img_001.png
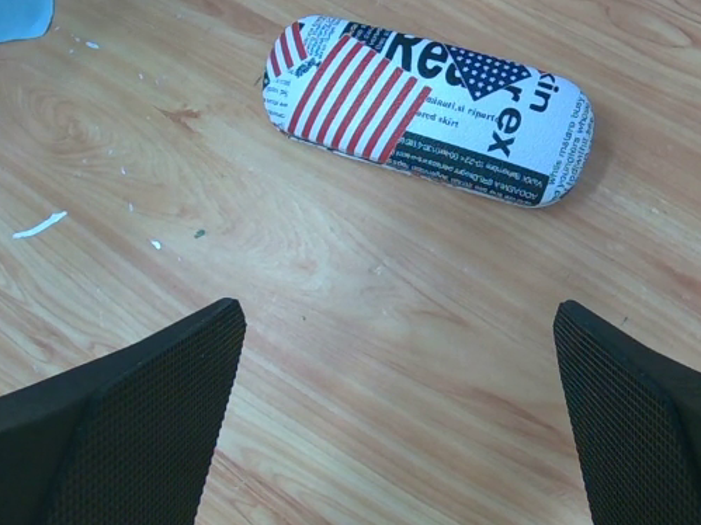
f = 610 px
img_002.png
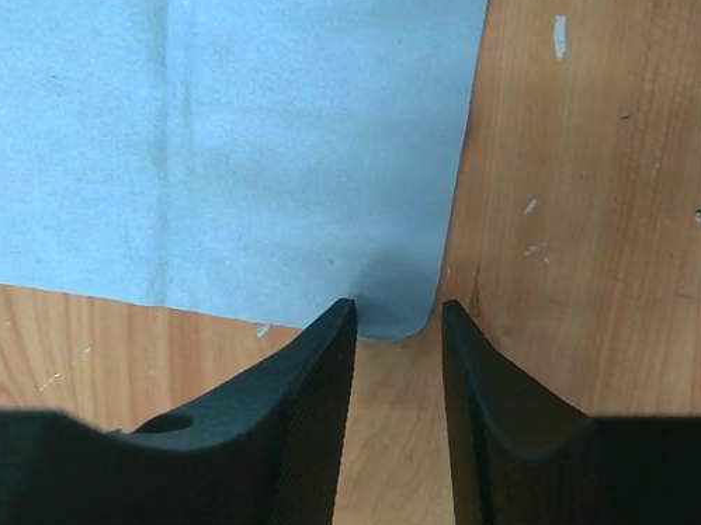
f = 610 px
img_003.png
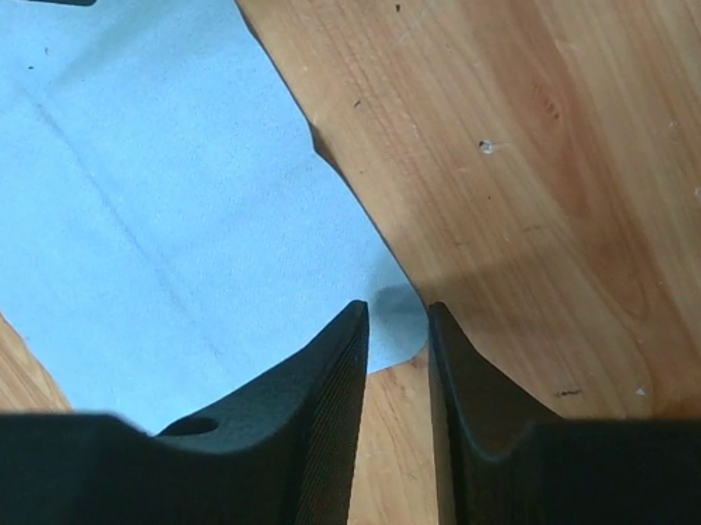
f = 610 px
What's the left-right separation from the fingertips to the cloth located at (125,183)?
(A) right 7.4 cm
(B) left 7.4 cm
B
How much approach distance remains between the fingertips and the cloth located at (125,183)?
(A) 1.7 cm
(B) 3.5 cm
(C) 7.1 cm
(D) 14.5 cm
B
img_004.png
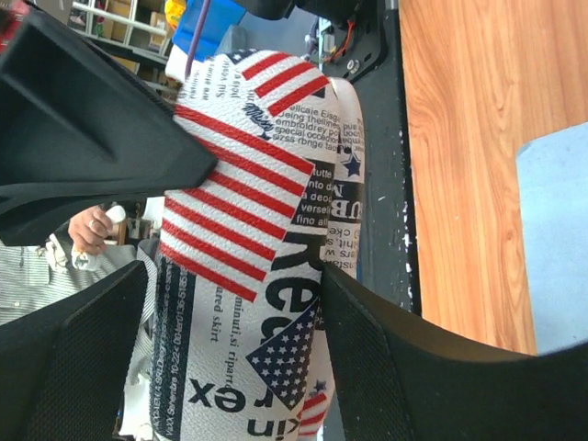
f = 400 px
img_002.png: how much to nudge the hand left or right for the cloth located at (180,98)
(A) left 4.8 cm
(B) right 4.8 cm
A
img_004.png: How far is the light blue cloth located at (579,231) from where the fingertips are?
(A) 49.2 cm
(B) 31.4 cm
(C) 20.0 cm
C
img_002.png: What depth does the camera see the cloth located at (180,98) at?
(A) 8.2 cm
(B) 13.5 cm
B
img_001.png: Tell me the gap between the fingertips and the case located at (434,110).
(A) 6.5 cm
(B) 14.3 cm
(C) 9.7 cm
B
